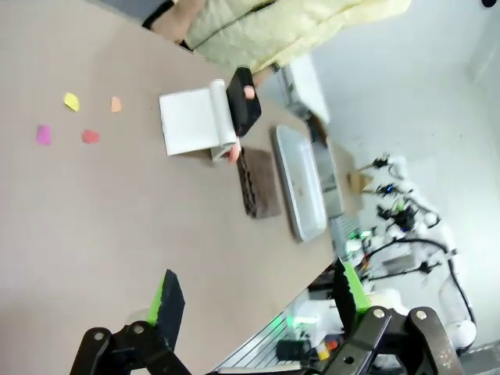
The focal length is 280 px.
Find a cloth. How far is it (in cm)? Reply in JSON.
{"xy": [255, 171], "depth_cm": 66.2}
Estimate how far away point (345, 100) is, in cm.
432.5
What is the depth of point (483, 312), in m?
2.829
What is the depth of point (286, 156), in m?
0.891
